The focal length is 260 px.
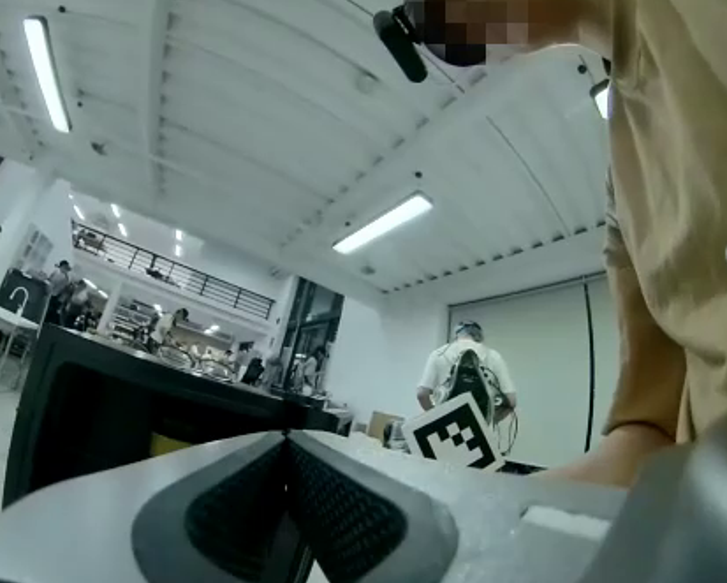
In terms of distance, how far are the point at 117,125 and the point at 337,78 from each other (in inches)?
89.08

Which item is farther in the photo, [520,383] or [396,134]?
[520,383]

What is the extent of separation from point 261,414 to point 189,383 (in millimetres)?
116

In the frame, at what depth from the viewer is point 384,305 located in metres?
4.633

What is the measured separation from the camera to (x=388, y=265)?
3864mm

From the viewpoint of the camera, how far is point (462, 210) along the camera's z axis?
8.696 feet

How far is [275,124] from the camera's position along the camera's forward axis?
73.97 inches

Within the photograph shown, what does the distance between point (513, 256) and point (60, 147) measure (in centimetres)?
578.3

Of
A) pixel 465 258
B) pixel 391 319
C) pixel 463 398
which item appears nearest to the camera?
pixel 463 398

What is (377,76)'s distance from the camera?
1.521 meters

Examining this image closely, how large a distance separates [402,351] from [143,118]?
4.236 meters

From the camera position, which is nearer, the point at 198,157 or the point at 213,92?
the point at 213,92

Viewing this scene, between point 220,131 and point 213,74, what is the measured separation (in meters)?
0.554

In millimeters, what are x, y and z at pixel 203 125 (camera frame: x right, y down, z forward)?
(-1333, -1518, 1838)

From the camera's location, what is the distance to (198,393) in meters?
0.285

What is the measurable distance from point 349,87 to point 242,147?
45.07 inches

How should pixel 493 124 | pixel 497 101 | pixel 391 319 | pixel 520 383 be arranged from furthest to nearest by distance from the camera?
pixel 391 319, pixel 520 383, pixel 493 124, pixel 497 101

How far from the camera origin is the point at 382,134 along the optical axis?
6.438 feet

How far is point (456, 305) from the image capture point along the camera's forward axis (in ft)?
12.632

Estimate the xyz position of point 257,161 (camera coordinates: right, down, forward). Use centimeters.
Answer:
(-95.8, -127.8, 225.4)

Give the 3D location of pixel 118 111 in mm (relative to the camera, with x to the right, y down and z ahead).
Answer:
(-2169, -1784, 1519)

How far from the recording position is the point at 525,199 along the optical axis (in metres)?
2.379

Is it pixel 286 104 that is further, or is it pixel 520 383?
pixel 520 383
